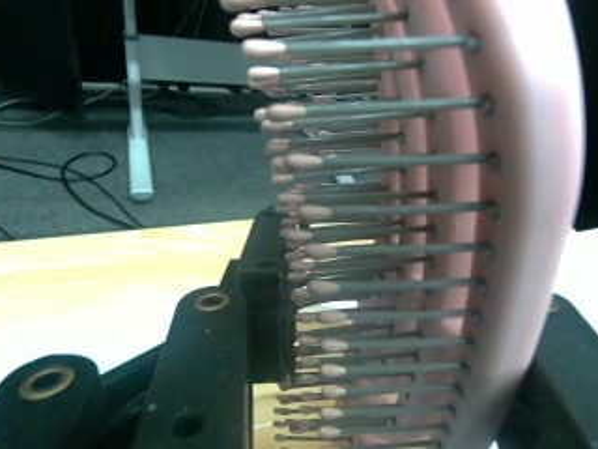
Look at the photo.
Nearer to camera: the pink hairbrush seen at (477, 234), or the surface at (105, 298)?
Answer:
pink hairbrush seen at (477, 234)
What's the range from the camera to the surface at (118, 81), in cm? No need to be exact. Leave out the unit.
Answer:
160
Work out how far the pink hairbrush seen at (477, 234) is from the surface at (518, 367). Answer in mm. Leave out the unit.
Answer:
23
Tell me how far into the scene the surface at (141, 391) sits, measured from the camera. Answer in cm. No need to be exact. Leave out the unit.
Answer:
7
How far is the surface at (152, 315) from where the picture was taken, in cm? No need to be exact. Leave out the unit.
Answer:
26
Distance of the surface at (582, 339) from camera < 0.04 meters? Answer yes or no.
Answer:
No.
